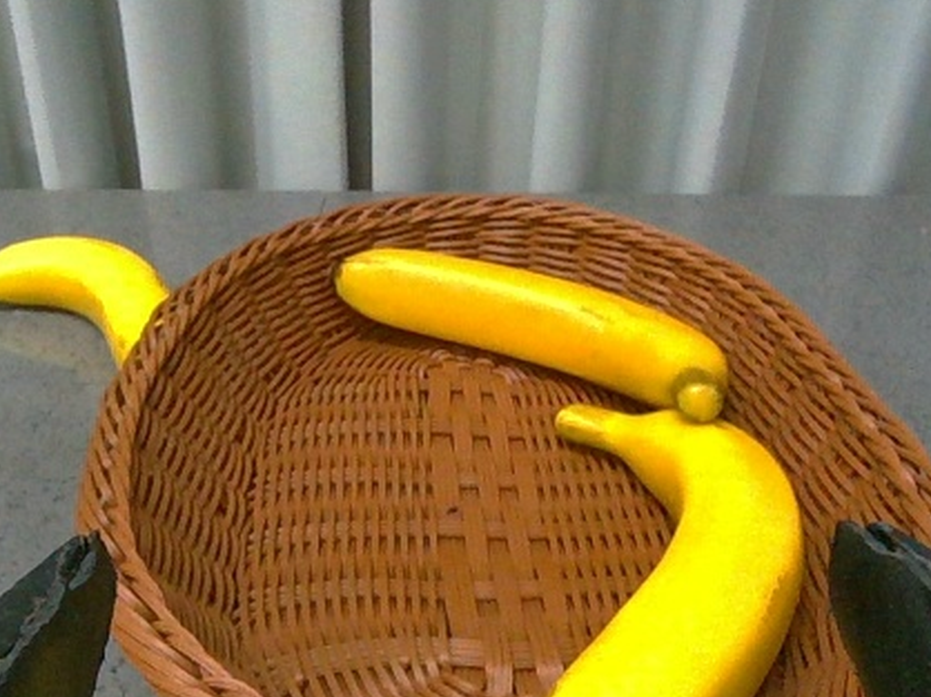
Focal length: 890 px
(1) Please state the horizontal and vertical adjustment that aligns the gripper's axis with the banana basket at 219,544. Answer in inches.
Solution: left: 2.4, down: 5.4
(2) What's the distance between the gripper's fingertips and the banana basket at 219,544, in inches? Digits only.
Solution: 8.4
